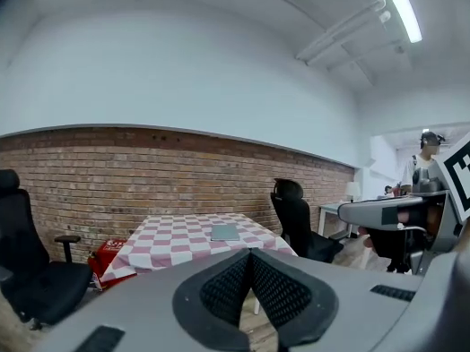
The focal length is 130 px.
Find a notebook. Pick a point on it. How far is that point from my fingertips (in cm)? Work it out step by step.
Where the fingertips would meet: at (258, 244), depth ≈ 11.0 cm
Notebook: at (227, 231), depth ≈ 77.8 cm
Ahead = object depth − fingertip depth = 77.8 − 11.0 = 66.8 cm
Right of the fingertips ≈ -13.6 cm
Down from the fingertips ≈ 24.0 cm
Total distance = √(ahead² + right² + down²) = √(66.8² + (-13.6)² + 24.0²) = 72.3 cm
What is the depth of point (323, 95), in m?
1.672
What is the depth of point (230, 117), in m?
1.063
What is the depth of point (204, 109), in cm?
96.4
